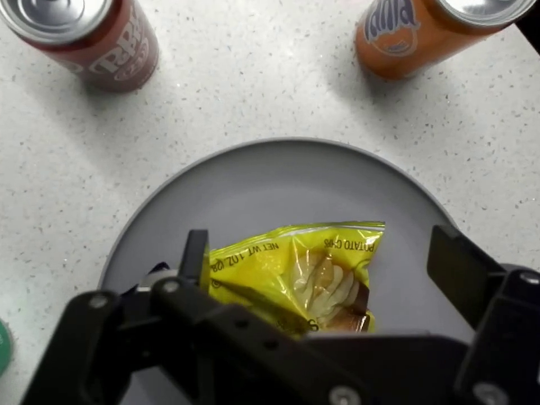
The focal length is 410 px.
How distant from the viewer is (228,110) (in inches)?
11.05

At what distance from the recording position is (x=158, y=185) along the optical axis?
28.0cm

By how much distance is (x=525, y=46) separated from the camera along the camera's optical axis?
29.8 centimetres

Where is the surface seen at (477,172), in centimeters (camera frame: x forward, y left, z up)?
(30.0, -14.6, 2.1)

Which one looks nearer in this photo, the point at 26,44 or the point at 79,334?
the point at 79,334

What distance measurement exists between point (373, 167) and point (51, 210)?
221mm

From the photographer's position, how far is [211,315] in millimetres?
93

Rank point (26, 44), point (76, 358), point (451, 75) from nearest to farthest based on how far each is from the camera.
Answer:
point (76, 358), point (26, 44), point (451, 75)

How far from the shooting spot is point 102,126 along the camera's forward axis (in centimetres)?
27.3

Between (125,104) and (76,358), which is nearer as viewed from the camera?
(76,358)

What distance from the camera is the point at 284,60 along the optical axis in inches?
11.11

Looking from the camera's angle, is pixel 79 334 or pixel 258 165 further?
pixel 258 165

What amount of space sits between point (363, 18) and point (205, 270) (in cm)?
21.6

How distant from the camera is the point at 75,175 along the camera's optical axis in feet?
0.897

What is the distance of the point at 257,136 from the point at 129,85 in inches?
3.58

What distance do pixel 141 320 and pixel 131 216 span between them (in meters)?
0.166

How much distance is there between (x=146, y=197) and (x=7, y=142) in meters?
0.101

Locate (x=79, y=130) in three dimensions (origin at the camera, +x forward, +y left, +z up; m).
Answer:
(0.272, 0.130, 0.049)

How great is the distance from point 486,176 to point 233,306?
0.868 feet

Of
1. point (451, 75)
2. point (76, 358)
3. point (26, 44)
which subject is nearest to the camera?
point (76, 358)

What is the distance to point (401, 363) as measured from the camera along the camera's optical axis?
0.282 feet

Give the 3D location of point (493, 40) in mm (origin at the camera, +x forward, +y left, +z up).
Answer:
(295, -154, 113)

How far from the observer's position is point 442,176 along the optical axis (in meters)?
0.298
